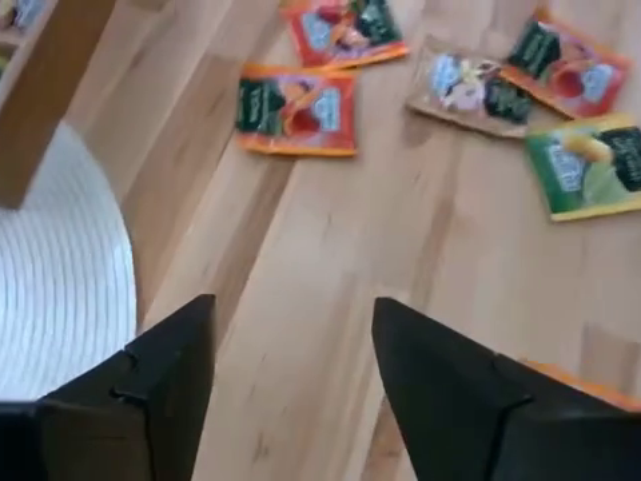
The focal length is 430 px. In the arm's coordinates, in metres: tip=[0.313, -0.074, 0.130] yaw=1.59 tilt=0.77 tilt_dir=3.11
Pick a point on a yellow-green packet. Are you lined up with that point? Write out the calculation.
Yellow-green packet: pixel (600, 171)
Where the gripper would land if lowered vertically: (272, 378)
Gap right in the image ~ 0.200 m
Gap up in the image ~ 0.118 m
Image right, in the arm's axes = (cos(yaw), sin(yaw)) = (cos(1.59), sin(1.59)) = (-0.019, 1.000)
Image up, in the arm's axes = (-sin(yaw), cos(yaw)) = (-1.000, -0.019)
Move = gap right * image right + gap up * image up = 0.200 * (-0.019, 1.000) + 0.118 * (-1.000, -0.019) = (-0.122, 0.198) m
Goal = tip + move = (0.313, -0.074) + (-0.122, 0.198) = (0.191, 0.124) m
Length of the move = sqrt((-0.122)**2 + 0.198**2) = 0.233 m
Lined up (within 0.02 m)? 0.233 >= 0.02, so no
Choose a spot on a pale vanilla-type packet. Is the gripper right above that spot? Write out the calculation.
Pale vanilla-type packet: pixel (461, 94)
Where the gripper would land if lowered vertically: (272, 378)
Gap right in the image ~ 0.123 m
Gap up in the image ~ 0.175 m
Image right, in the arm's axes = (cos(yaw), sin(yaw)) = (cos(1.59), sin(1.59)) = (-0.019, 1.000)
Image up, in the arm's axes = (-sin(yaw), cos(yaw)) = (-1.000, -0.019)
Move = gap right * image right + gap up * image up = 0.123 * (-0.019, 1.000) + 0.175 * (-1.000, -0.019) = (-0.177, 0.120) m
Goal = tip + move = (0.313, -0.074) + (-0.177, 0.120) = (0.136, 0.046) m
Length of the move = sqrt((-0.177)**2 + 0.120**2) = 0.214 m
Lined up (within 0.02 m)? 0.214 >= 0.02, so no
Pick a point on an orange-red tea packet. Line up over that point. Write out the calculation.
Orange-red tea packet: pixel (297, 100)
Where the gripper would land if lowered vertically: (272, 378)
Gap right in the image ~ 0.017 m
Gap up in the image ~ 0.169 m
Image right, in the arm's axes = (cos(yaw), sin(yaw)) = (cos(1.59), sin(1.59)) = (-0.019, 1.000)
Image up, in the arm's axes = (-sin(yaw), cos(yaw)) = (-1.000, -0.019)
Move = gap right * image right + gap up * image up = 0.017 * (-0.019, 1.000) + 0.169 * (-1.000, -0.019) = (-0.169, 0.014) m
Goal = tip + move = (0.313, -0.074) + (-0.169, 0.014) = (0.144, -0.060) m
Length of the move = sqrt((-0.169)**2 + 0.014**2) = 0.170 m
Lined up to begin with (within 0.02 m)? 0.170 >= 0.02, so no
